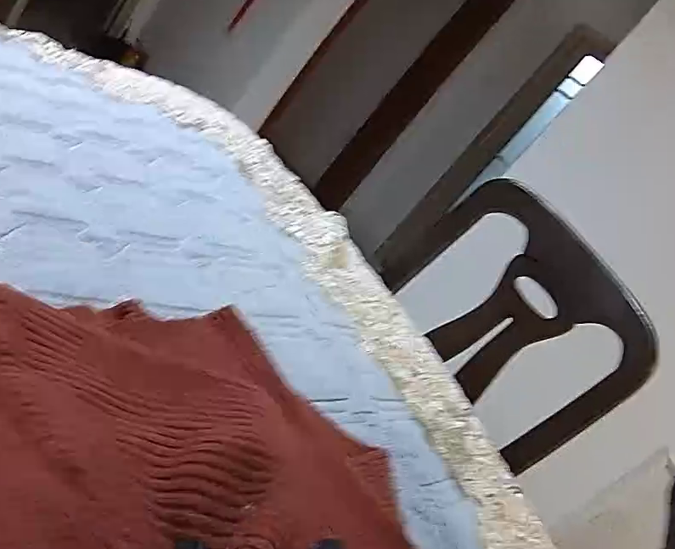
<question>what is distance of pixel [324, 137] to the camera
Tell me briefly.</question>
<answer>3.09 meters or so.</answer>
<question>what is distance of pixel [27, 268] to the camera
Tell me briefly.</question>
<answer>0.20 meters or so.</answer>
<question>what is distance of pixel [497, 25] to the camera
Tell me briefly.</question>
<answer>2.74 meters or so.</answer>
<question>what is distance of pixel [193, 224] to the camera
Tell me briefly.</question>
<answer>0.33 meters or so.</answer>
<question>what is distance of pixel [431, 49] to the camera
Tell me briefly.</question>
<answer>2.91 meters or so.</answer>
